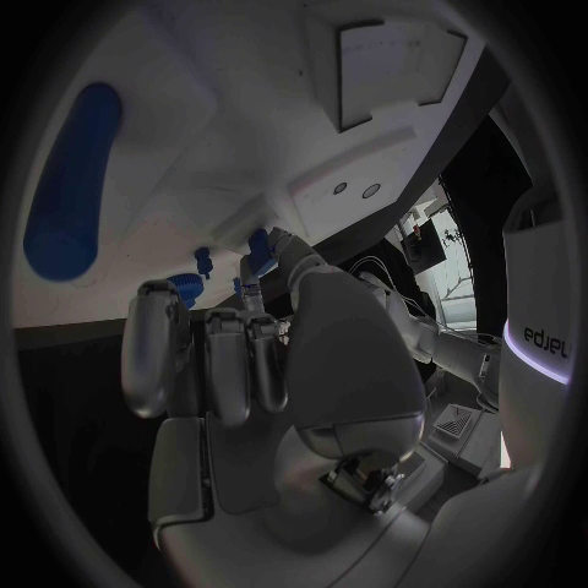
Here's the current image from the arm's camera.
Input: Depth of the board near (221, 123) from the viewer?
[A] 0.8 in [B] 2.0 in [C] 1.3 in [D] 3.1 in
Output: [B] 2.0 in
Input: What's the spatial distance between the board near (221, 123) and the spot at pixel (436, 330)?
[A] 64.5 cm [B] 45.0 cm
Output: [A] 64.5 cm
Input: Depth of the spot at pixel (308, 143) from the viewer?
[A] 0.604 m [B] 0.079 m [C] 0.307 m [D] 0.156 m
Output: [B] 0.079 m
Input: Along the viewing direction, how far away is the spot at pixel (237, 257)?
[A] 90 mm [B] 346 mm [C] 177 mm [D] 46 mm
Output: [C] 177 mm
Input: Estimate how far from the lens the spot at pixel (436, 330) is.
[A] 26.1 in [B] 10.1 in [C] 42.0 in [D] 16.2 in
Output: [D] 16.2 in
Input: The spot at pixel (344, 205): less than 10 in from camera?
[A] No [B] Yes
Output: [B] Yes
